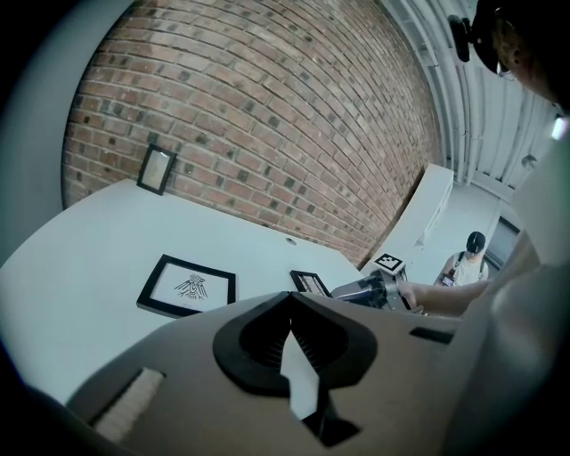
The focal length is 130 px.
Is the surface at column 383, row 205 or is the insect drawing at column 189, row 288 the farther one from the camera?
The surface at column 383, row 205
dist the surface at column 252, row 155 to the insect drawing at column 189, row 288?
Around 44.5 centimetres
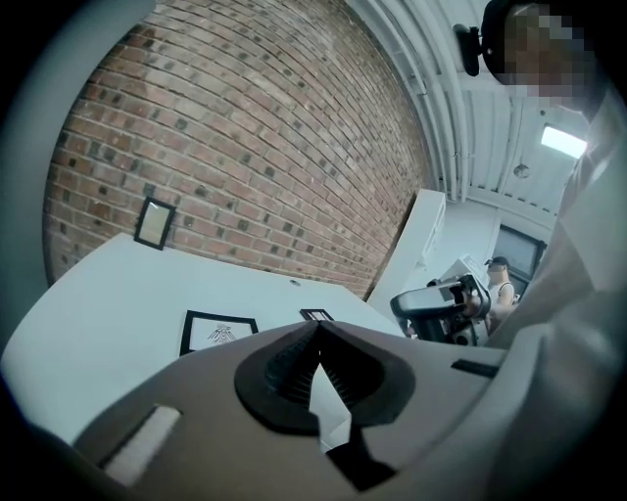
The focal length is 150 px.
Is the surface at column 239, row 314 or is the surface at column 223, row 185 the farther one from the camera?
The surface at column 223, row 185
dist the surface at column 223, row 185 to the surface at column 239, row 314?
Around 41.4 centimetres
